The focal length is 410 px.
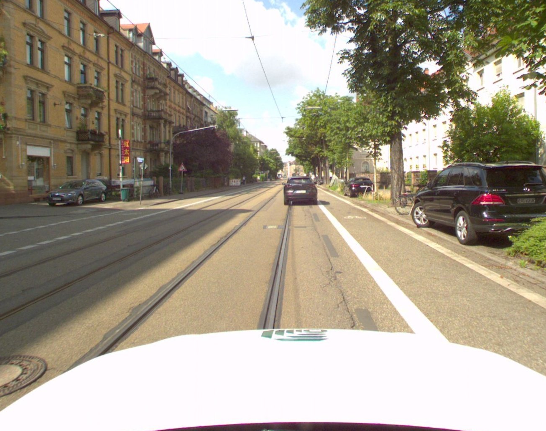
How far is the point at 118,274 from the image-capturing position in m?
6.53

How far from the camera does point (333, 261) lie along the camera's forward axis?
7137 mm

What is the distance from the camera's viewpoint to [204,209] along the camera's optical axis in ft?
64.1

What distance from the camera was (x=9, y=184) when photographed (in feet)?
82.5

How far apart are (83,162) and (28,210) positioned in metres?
12.8

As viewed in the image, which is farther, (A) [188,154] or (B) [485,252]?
(A) [188,154]

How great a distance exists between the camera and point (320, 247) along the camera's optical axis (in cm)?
851

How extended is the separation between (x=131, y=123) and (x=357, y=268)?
41.4 m

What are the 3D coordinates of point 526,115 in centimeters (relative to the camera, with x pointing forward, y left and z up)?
(2212, -1449, 564)

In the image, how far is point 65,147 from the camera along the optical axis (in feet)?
102

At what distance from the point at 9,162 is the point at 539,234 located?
90.8 feet

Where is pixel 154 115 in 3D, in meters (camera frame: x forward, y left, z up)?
(46.92, 13.69, 11.57)

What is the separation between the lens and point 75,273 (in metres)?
6.75

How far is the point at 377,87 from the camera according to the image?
16.6 m

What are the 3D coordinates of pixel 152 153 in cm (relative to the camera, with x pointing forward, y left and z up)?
(4899, 1438, 746)

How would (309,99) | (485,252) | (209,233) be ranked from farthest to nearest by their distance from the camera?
(309,99) > (209,233) > (485,252)

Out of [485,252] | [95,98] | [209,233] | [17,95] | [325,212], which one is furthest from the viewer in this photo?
[95,98]

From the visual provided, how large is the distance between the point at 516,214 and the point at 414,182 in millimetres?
22253

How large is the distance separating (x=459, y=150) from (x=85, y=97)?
91.9 feet

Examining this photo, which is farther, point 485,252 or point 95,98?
point 95,98

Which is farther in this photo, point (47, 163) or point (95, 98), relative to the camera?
point (95, 98)

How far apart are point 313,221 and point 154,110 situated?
139ft

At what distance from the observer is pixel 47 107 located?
28401 millimetres
